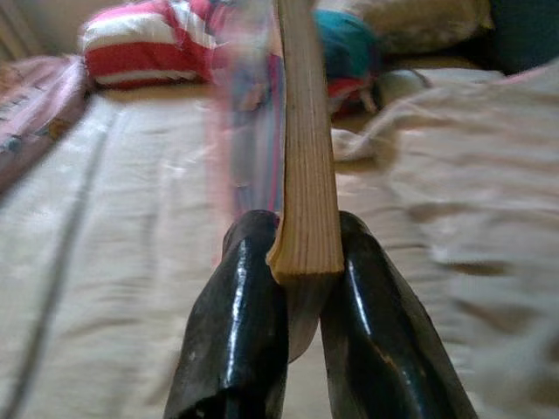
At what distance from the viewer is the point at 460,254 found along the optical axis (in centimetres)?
38.9

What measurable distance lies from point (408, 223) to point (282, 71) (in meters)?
0.473

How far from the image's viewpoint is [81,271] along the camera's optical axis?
20.78 inches

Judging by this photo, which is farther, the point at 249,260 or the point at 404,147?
the point at 404,147

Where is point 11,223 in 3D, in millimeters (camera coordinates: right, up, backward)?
(-477, -29, -627)

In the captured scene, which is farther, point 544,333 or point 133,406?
point 133,406

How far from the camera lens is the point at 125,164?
2.418ft

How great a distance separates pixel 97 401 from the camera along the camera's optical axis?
1.262 feet

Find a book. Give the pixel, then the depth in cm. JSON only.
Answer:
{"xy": [307, 175], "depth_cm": 7.6}

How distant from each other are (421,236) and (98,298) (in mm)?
469

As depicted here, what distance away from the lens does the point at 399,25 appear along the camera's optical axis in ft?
2.758

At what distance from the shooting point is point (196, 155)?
2.391 feet

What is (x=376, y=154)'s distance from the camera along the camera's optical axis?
0.619 metres

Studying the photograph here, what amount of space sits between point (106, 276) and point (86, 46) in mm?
748

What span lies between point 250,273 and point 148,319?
0.449m

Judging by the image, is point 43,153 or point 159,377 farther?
point 43,153

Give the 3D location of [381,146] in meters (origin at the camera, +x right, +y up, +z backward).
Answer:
(0.185, 0.107, -0.600)

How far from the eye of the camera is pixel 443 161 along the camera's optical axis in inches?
18.95
